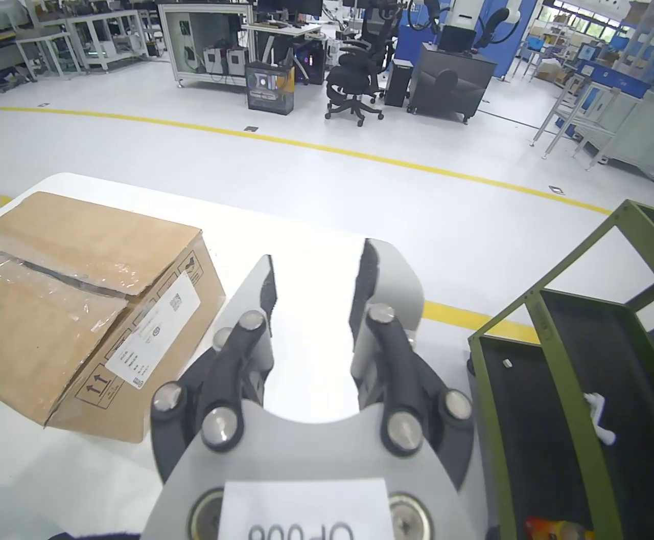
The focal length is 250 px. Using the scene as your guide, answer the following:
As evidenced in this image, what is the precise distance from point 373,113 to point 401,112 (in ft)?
1.34

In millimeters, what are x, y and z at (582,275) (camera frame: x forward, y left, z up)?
(1406, -1659, -91)

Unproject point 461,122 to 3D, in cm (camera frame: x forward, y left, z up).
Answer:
(291.4, -177.1, 170.4)

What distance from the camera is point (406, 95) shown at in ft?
10.08

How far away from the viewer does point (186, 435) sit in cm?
6.1

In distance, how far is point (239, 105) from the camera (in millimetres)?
2729

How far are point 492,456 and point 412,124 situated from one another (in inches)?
118.73

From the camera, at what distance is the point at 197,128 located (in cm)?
228.7

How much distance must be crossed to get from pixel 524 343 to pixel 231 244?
3.857 feet

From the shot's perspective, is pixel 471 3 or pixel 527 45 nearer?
pixel 471 3

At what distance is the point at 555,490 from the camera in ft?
2.04

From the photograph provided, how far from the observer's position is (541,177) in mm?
2201

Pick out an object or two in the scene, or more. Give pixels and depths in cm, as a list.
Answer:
- box (76, 287): 25.5 cm
- green metal cart (562, 359): 56.7 cm

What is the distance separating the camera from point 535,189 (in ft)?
6.68

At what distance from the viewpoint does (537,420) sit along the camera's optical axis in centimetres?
75.9

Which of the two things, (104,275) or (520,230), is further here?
(520,230)

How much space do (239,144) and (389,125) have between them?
1.63 metres

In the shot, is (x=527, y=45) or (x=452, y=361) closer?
(x=452, y=361)
